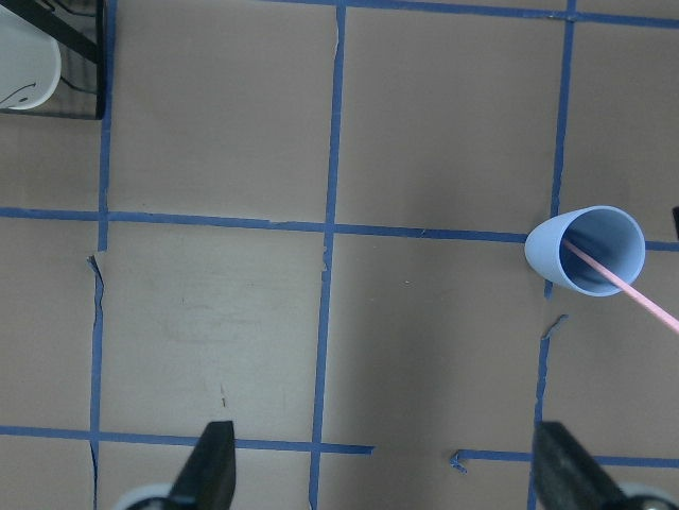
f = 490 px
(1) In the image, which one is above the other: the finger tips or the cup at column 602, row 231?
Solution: The cup at column 602, row 231
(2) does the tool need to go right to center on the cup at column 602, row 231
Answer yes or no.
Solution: Yes
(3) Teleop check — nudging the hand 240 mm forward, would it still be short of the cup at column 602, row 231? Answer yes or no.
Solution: Yes
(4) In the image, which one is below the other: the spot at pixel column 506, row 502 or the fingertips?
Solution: The spot at pixel column 506, row 502
